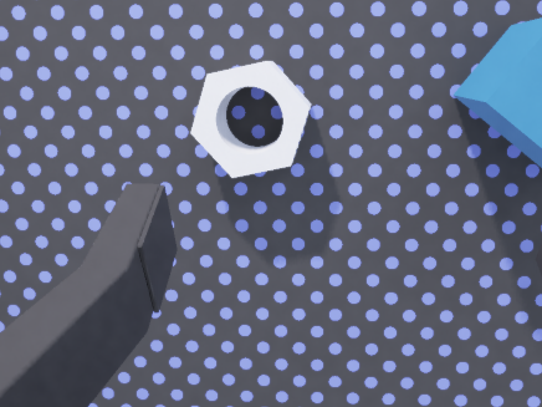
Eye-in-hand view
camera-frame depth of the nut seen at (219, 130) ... 8.3 inches
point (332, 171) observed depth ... 8.9 inches
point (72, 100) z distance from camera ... 9.1 inches
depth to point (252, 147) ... 8.9 inches
